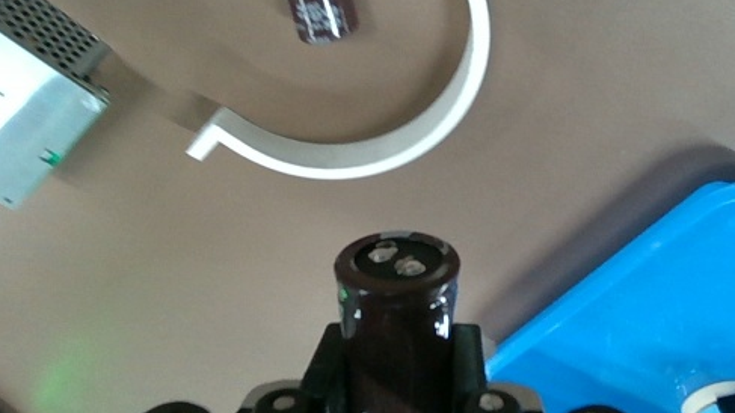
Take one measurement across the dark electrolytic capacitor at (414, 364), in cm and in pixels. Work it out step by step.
True span ≈ 2.4 cm
Opposite edges: (349, 364), (450, 364)
Span in pixels = 450 - 349 = 101 px
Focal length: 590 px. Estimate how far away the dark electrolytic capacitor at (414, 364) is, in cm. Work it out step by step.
Depth = focal length · true span / span in pixels = 590 · 2.4 / 101 = 14.0 cm
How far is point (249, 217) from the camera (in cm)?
36.8
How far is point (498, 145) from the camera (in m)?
0.34
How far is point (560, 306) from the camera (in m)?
0.38
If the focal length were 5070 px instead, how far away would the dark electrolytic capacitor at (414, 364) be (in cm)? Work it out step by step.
Depth = focal length · true span / span in pixels = 5070 · 2.4 / 101 = 120.5 cm
